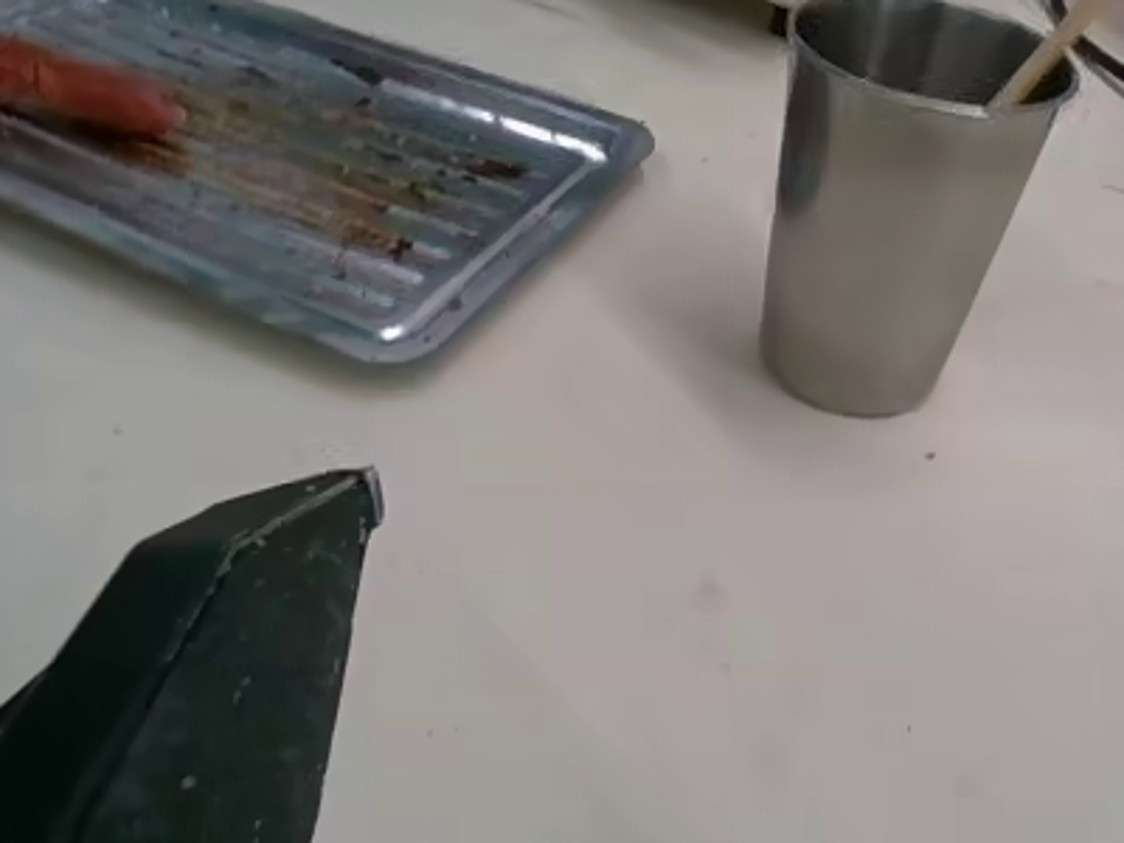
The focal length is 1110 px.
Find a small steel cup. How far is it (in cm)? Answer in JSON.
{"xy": [892, 198], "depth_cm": 23.6}
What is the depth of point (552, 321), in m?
0.295
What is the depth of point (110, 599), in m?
0.071
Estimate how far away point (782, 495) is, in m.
0.258
